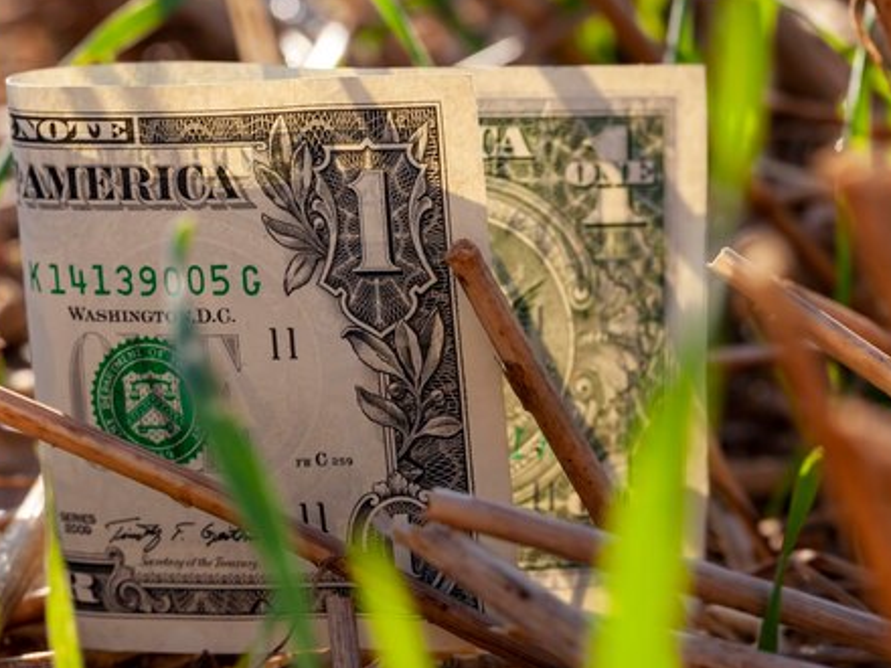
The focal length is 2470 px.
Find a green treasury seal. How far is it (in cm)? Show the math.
Position in the image: (146, 399)
Opposite edges: (114, 349), (187, 460)
Apparent size = √((187 - 114)² + (460 - 349)²) = 133 px
Physical size ≈ 1.6 cm
Distance = focal length × physical size / apparent size = 2470 × 1.6 / 133 = 29.7 cm
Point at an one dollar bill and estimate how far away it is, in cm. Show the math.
Position in the image: (260, 312)
Opposite edges: (223, 648), (268, 81)
Apparent size = √((268 - 223)² + (648 - 81)²) = 569 px
Physical size ≈ 6.7 cm
Distance = focal length × physical size / apparent size = 2470 × 6.7 / 569 = 29.1 cm
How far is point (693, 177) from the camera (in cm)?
32.3
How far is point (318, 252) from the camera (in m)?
0.291
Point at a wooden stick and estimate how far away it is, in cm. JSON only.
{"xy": [701, 571], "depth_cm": 25.0}
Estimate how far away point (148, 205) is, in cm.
29.2
